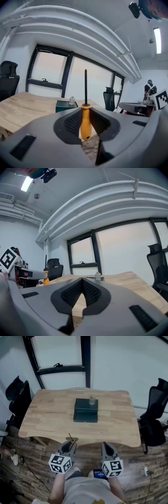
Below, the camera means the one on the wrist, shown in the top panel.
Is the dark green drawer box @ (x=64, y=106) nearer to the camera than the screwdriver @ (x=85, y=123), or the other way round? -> The screwdriver
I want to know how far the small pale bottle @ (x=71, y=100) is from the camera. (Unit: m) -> 0.539m
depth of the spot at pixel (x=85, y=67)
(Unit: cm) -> 129.6cm
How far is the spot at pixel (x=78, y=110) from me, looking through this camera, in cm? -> 9.1cm
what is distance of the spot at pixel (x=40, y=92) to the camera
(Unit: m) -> 0.889m
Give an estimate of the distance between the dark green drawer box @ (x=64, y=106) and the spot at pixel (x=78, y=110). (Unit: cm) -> 45.2cm
